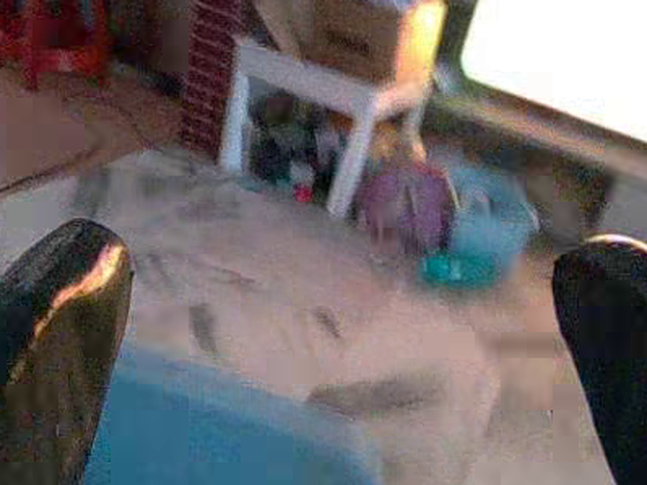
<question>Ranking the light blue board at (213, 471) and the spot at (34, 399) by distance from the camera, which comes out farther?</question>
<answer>The light blue board at (213, 471)</answer>
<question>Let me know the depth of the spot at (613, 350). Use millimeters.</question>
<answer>85 millimeters</answer>
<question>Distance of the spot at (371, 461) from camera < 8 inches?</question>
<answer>No</answer>
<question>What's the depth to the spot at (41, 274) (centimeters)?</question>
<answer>7.5 centimeters</answer>
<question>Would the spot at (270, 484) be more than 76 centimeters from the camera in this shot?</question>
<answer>No</answer>
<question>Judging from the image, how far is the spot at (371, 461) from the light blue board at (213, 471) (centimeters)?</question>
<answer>8.1 centimeters</answer>
